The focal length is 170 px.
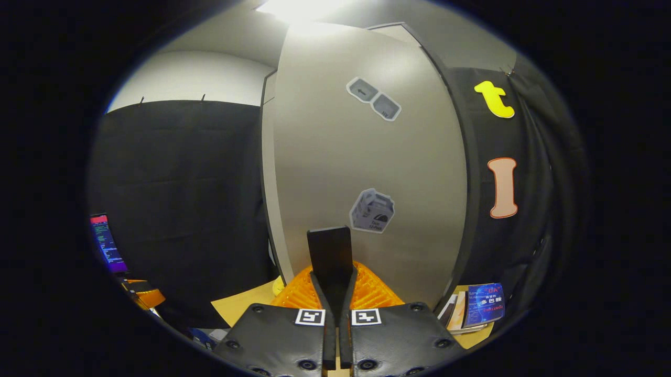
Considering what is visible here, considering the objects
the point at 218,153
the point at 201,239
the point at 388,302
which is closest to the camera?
the point at 388,302

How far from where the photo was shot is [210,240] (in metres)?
0.85

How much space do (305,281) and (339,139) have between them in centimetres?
14.8

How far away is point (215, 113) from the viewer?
93.0 cm

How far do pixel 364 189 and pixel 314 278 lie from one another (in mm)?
105

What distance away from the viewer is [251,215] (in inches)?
44.10

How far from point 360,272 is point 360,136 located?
0.14m

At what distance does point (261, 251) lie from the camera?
3.695ft

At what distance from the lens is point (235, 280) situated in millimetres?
907

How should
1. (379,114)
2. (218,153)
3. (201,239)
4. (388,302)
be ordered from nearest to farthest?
1. (388,302)
2. (379,114)
3. (201,239)
4. (218,153)

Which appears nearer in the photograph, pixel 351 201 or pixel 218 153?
pixel 351 201

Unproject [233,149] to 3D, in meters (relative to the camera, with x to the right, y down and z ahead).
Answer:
(-0.768, -0.364, 1.053)

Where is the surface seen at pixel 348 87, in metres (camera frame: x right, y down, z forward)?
(0.013, -0.129, 0.150)

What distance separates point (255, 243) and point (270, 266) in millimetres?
253

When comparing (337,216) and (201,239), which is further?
(201,239)

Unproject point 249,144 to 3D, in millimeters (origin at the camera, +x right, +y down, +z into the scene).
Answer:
(-688, -432, 1155)

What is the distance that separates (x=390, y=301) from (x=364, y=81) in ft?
0.72

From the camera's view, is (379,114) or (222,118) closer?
(379,114)

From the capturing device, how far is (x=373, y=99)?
0.15m

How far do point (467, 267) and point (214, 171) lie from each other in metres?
1.65

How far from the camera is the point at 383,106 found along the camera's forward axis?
0.492 feet

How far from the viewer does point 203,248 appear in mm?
800

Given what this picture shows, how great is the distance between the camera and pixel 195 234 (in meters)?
0.78
